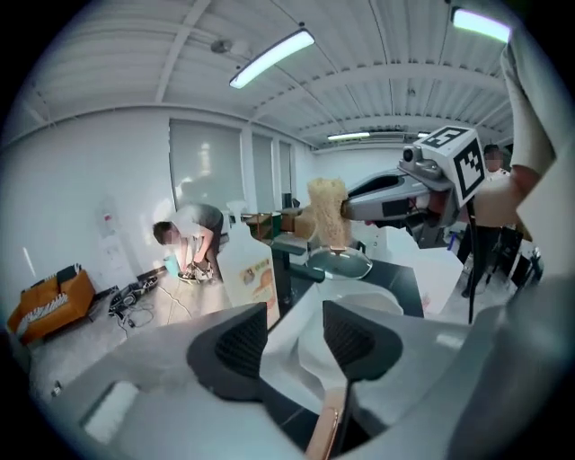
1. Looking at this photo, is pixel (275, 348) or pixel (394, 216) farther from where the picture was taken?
Farther: pixel (275, 348)
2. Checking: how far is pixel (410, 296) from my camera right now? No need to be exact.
Estimated at 36 cm.
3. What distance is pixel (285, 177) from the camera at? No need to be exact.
Estimated at 402 cm.
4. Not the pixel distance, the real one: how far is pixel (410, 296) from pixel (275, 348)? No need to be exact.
About 48 cm.
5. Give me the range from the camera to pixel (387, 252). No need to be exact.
Looks like 116 cm.
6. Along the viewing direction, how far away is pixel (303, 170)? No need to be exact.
The camera is 437 cm from pixel (303, 170).
